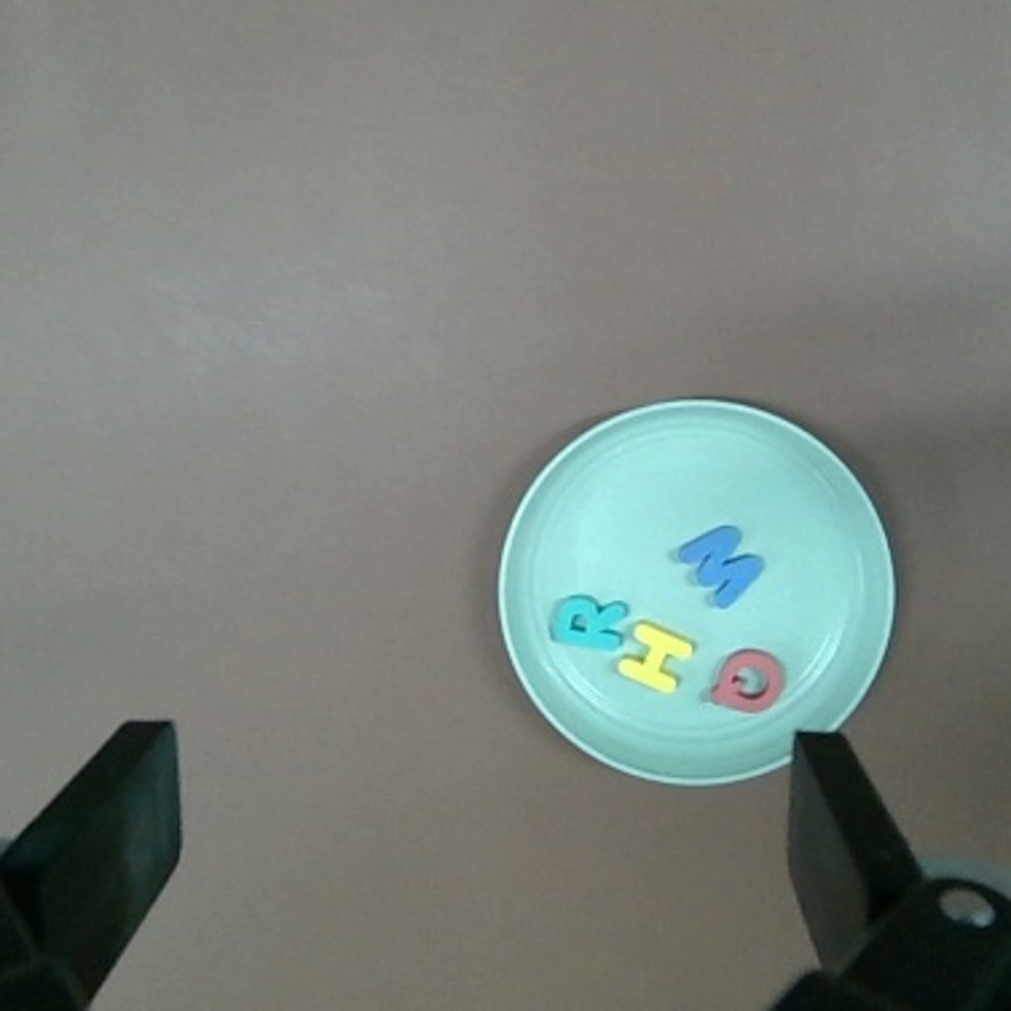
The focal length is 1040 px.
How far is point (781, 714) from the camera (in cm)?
54.6
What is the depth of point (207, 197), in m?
0.55
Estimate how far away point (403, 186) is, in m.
0.54
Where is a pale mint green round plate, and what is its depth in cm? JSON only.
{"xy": [792, 551], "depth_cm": 54.5}
